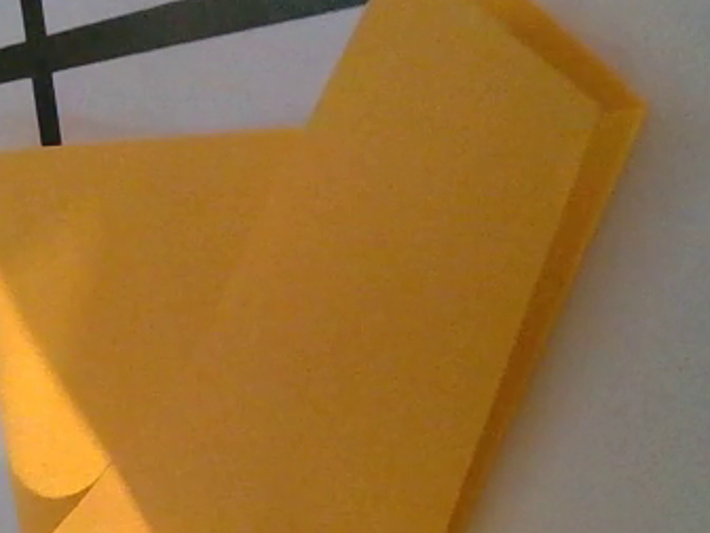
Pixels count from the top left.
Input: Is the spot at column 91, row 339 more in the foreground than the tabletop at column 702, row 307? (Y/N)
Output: N
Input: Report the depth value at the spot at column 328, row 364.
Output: 7.5cm
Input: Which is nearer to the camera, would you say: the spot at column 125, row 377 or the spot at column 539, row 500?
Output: the spot at column 539, row 500
